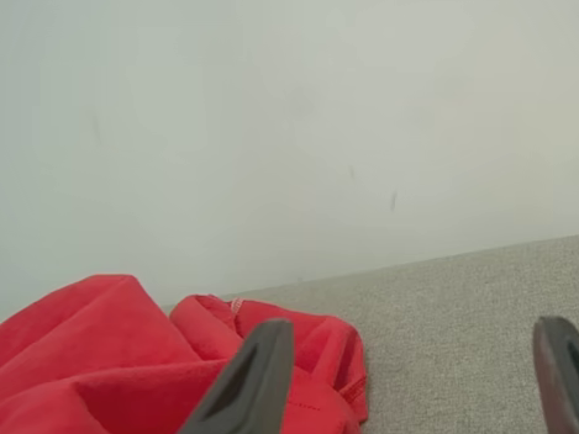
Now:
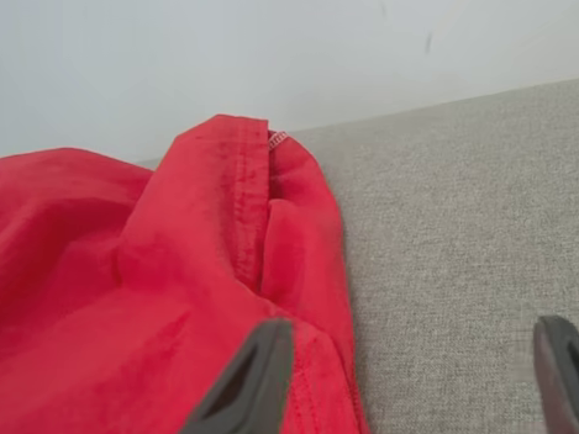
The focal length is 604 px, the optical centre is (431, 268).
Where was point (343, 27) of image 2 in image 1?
[315, 188]
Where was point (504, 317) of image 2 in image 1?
out of view
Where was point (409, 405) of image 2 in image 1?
out of view
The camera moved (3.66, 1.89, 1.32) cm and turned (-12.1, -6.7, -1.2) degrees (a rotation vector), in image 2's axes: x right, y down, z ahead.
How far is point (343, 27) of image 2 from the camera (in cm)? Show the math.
Same point in image 1: (315, 188)
Lens distortion: small
With the camera's turn undone = (315, 188) rotated by (12.1, 6.7, 1.2) degrees = (386, 53)
Disparity in x = 386 − 343 = 43 px
Pixels from centre = 386 − 431 = -45 px
Depth = (focal length × move right − pixels from centre × move ahead) ÷ disparity = (604 × 3.66 − (-45) × 1.32) ÷ 43 = (2210.64 − (-59.4)) ÷ 43 = 2270.04 ÷ 43 = 52.8 cm
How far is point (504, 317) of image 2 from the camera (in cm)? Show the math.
Same point in image 1: out of view, so can't triangulate
Depth by eye ≈ 21.6 cm
